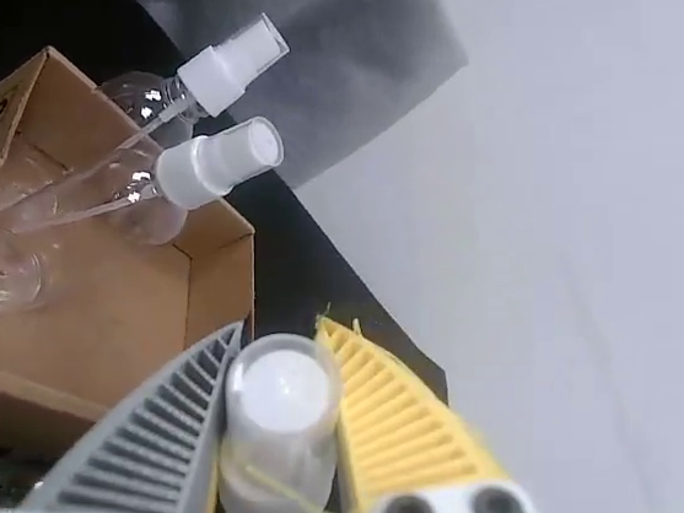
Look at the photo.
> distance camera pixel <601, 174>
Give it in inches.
26.8 inches.
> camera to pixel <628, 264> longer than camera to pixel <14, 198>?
Yes.
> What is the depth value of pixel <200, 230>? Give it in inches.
14.5 inches.
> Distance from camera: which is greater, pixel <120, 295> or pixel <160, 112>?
Pixel <120, 295>.
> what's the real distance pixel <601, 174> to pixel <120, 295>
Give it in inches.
22.8 inches.
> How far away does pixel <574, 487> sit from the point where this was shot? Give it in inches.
25.9 inches.
